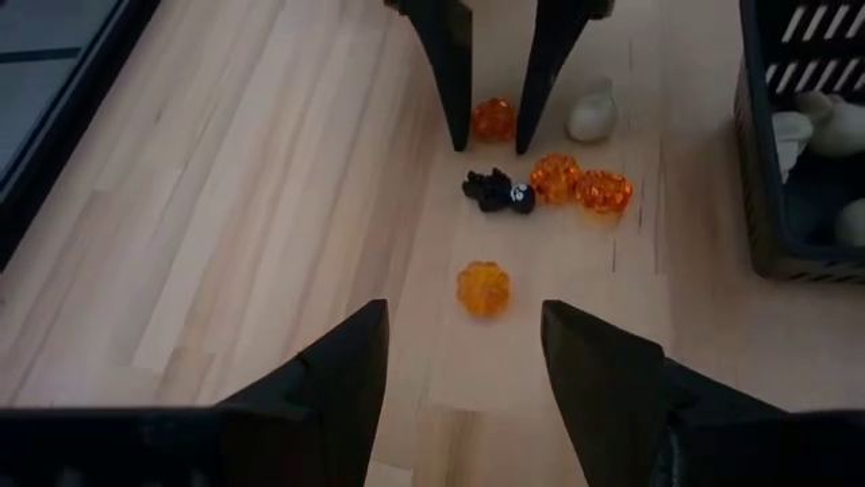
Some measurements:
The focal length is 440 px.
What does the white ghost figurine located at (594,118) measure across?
2.0 cm
